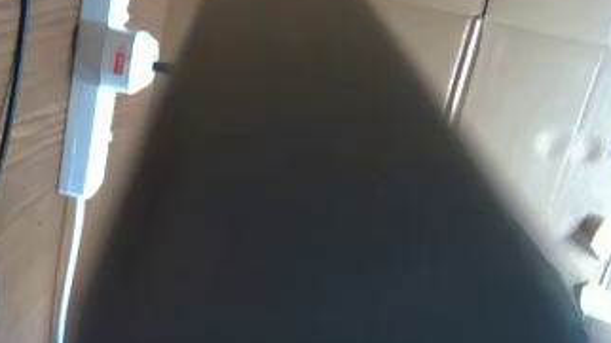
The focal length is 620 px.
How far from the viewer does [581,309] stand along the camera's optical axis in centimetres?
104.8

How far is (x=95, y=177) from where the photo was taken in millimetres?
533

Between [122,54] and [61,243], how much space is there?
0.20 metres

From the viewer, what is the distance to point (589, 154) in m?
0.97

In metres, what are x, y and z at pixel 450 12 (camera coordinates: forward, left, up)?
(0.908, -0.209, 0.232)

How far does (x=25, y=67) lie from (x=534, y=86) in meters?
0.77

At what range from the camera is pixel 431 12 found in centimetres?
90.7

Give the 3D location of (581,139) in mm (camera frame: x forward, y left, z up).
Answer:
(968, -420, 50)

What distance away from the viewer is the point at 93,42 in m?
0.47

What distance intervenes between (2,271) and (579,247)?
0.88 meters

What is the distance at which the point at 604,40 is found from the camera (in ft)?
3.04

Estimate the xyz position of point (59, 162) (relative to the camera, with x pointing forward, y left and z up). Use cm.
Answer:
(49.8, 20.4, 0.8)

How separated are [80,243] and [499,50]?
0.66 meters

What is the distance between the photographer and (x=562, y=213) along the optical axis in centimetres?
100.2

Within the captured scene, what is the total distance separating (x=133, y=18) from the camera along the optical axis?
0.66 meters

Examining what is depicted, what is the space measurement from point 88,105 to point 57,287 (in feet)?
0.61

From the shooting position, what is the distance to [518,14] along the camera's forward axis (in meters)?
0.91

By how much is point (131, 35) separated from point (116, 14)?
1.09 inches
